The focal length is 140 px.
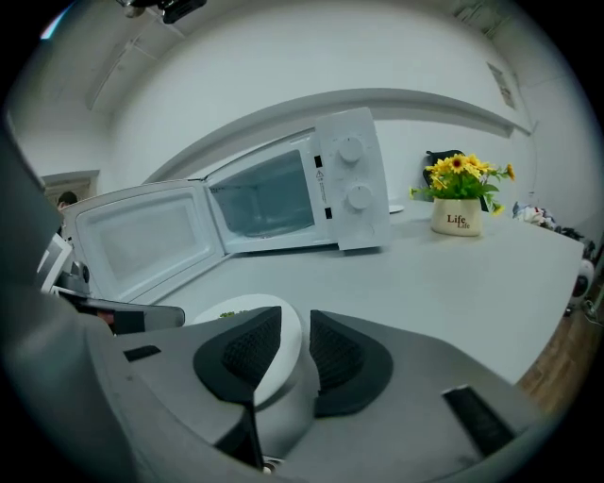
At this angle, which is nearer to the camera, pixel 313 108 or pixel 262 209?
pixel 262 209

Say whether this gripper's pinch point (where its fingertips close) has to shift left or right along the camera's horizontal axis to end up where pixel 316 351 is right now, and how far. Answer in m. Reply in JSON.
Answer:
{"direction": "right", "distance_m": 0.019}

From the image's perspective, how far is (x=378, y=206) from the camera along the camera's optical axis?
215 millimetres

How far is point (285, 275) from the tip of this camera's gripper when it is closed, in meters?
0.152

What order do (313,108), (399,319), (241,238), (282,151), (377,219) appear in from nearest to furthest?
(399,319) → (377,219) → (282,151) → (241,238) → (313,108)

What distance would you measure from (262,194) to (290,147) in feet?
1.177

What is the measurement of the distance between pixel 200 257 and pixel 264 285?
22.4 cm

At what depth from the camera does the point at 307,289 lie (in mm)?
207

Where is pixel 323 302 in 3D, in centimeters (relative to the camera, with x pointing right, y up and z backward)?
(3.0, -8.0, -17.3)

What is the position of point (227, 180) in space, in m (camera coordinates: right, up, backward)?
(-0.191, 0.159, -0.340)

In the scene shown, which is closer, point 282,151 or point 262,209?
point 282,151

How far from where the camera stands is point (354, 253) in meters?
0.277

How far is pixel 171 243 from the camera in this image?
27.3 cm

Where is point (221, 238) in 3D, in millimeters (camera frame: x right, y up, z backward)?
(-235, 6, -396)

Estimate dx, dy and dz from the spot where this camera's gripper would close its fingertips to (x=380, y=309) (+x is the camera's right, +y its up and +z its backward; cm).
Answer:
(9.7, -2.5, -3.0)

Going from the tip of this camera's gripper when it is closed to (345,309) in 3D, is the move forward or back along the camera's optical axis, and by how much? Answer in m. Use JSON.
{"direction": "forward", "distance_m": 0.046}

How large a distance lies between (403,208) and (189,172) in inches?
61.35

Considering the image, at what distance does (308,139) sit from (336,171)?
9.5 centimetres

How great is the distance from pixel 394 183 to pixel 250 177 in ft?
3.078

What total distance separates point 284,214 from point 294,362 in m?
0.543

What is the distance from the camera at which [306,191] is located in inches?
20.86

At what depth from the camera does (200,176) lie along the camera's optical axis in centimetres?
99.9

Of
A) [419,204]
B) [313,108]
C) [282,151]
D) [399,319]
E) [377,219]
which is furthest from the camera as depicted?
[313,108]

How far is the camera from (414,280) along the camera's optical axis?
0.159 m

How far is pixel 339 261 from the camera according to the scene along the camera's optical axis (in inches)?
10.28

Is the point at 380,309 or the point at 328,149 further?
the point at 328,149

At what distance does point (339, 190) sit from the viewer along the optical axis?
0.228m
